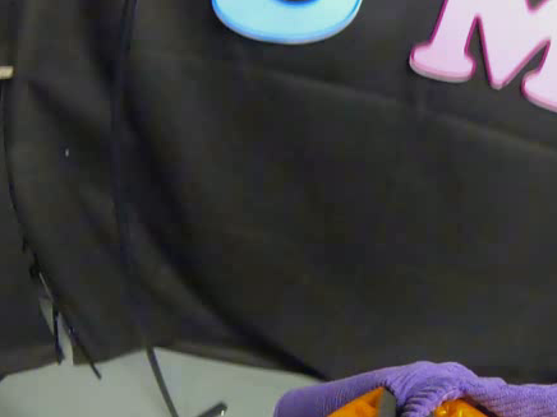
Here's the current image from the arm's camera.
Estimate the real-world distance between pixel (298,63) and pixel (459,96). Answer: about 267 mm
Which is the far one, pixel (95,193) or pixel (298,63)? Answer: pixel (95,193)
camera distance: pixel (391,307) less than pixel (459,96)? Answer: no
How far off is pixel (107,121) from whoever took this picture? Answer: about 803 mm
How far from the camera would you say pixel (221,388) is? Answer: about 1007 mm
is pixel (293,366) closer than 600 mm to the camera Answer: no
